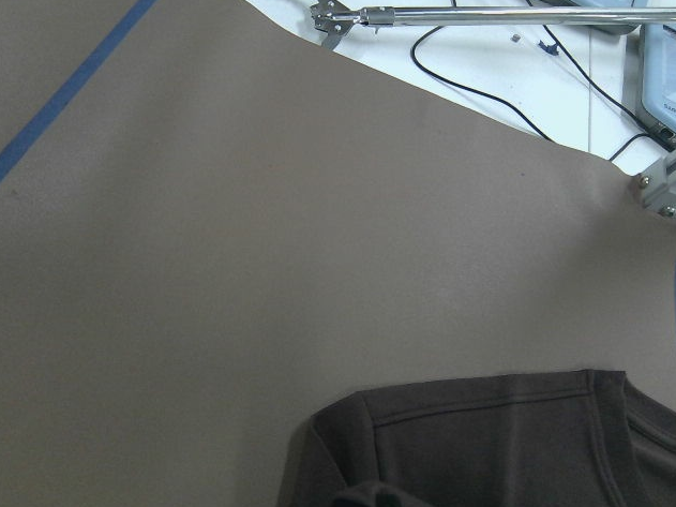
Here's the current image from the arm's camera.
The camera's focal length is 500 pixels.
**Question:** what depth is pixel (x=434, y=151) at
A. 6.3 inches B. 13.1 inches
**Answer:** B

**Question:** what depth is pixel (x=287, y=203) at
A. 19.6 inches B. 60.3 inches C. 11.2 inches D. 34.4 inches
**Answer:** C

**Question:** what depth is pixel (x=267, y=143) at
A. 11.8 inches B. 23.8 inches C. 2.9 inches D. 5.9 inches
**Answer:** A

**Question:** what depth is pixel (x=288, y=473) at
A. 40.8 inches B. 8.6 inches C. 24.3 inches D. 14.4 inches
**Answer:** B

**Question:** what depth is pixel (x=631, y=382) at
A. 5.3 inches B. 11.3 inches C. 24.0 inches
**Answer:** B

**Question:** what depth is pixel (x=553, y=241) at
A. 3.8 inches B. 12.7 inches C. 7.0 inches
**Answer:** B

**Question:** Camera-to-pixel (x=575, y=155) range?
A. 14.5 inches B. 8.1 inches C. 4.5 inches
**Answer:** A

